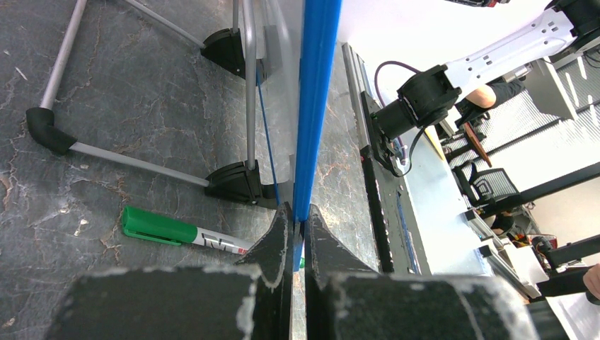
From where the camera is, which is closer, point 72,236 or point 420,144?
point 72,236

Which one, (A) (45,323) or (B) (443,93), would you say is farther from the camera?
(B) (443,93)

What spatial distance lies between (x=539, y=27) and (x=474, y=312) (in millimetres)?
611

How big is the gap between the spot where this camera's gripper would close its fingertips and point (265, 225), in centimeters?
10.7

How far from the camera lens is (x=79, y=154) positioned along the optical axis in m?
0.165

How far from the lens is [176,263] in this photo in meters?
0.178

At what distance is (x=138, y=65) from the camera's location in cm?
22.5

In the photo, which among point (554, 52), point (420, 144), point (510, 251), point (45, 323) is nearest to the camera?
point (45, 323)

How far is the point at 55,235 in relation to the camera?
14.1 centimetres

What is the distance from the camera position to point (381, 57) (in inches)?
32.74

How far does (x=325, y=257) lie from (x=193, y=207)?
5.78 inches

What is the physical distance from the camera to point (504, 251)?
3.063 ft

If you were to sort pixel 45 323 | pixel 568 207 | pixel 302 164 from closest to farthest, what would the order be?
pixel 302 164 → pixel 45 323 → pixel 568 207

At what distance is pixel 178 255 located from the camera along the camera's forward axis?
18.1 cm

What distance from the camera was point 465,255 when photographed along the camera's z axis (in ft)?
2.216

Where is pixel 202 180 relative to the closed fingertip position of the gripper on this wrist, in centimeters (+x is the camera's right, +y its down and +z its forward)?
(-7.1, -1.2, 6.9)

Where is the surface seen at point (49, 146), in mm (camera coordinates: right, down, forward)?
(-129, -13, 153)

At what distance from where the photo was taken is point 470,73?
499mm

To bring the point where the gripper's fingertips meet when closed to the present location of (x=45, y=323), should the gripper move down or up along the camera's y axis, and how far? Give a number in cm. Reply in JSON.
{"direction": "down", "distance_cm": 4.4}

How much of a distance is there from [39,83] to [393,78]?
0.842 metres

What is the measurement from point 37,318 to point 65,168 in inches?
2.79

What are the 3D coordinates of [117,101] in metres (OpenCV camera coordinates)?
(-0.122, -0.045, 0.198)

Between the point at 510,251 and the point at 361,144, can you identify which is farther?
the point at 510,251

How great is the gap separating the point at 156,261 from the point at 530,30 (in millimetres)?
600

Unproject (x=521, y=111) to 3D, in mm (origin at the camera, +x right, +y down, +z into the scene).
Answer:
(2920, -808, 4093)

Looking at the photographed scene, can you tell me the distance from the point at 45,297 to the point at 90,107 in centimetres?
10.8

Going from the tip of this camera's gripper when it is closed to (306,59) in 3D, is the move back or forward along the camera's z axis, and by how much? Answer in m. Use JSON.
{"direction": "back", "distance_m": 0.084}
